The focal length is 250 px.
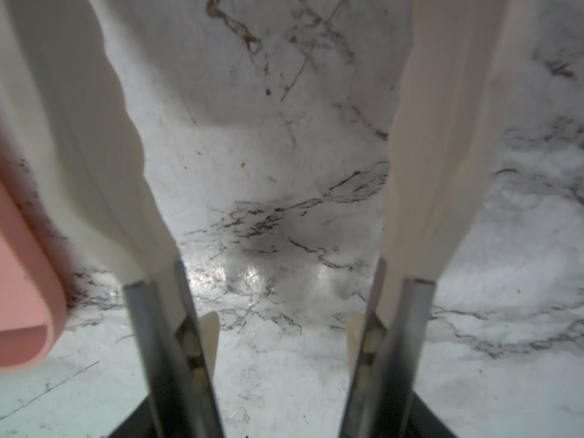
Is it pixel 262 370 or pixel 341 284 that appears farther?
pixel 262 370

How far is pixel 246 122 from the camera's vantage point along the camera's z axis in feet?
0.271

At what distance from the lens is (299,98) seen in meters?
0.080

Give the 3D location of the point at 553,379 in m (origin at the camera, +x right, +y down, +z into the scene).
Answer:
(0.133, 0.076, 0.133)

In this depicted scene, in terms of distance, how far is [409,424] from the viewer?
6.3 cm

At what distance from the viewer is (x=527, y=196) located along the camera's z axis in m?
0.094

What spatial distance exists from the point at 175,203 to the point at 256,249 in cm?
3.6

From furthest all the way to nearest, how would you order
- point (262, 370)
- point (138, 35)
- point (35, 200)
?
point (262, 370), point (35, 200), point (138, 35)

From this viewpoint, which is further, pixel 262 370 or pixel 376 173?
pixel 262 370

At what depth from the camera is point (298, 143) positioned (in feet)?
0.281

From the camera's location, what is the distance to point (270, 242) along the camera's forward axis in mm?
101

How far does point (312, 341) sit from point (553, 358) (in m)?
0.119

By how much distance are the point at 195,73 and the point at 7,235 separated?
0.086m

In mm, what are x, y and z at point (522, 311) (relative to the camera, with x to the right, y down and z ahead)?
(103, 39, 115)

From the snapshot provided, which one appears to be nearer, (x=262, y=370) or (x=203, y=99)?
(x=203, y=99)

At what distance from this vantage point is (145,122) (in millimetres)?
82

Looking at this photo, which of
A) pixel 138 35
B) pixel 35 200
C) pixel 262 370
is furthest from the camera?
pixel 262 370

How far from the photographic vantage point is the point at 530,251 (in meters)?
0.103

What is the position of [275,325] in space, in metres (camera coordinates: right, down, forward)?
(-0.009, 0.047, 0.118)

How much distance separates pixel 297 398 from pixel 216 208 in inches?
4.40

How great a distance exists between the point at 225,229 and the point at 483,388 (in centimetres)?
15.5

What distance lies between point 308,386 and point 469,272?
0.096m

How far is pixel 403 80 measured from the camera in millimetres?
78
